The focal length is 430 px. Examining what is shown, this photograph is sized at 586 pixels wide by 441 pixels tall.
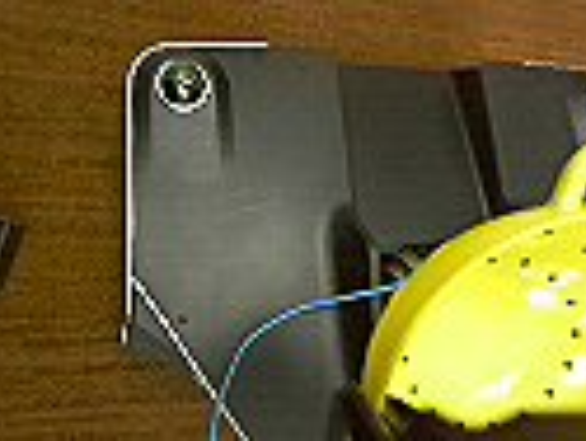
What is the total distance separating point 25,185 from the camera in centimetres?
52.9

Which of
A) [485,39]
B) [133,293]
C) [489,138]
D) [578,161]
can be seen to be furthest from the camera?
[485,39]

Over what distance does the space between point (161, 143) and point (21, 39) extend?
1.145 feet

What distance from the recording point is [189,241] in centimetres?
41.7

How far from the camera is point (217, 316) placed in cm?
40.6

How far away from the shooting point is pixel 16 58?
1.936ft

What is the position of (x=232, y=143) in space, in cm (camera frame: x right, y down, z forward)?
(-6.4, -8.2, 44.7)

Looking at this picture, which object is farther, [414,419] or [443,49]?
[443,49]

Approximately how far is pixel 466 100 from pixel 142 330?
18.91 inches

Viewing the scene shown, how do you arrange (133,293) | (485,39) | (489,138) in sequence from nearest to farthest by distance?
(133,293) < (489,138) < (485,39)

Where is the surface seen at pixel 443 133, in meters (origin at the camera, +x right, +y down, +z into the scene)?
(0.194, -0.113, 0.555)

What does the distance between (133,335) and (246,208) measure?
163mm

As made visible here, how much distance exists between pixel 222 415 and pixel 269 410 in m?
0.06

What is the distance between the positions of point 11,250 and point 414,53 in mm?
672

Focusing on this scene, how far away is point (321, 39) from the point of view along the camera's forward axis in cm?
62.3

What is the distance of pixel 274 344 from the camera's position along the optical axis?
410 mm

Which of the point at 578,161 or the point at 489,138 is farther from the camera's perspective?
the point at 489,138

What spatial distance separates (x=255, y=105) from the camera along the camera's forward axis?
461mm

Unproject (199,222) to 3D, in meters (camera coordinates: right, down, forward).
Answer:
(-0.094, 0.002, 0.422)

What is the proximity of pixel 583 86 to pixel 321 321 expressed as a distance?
1.573ft

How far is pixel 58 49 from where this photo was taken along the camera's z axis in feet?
1.89

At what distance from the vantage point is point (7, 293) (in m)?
0.53

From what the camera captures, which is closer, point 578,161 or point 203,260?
point 578,161
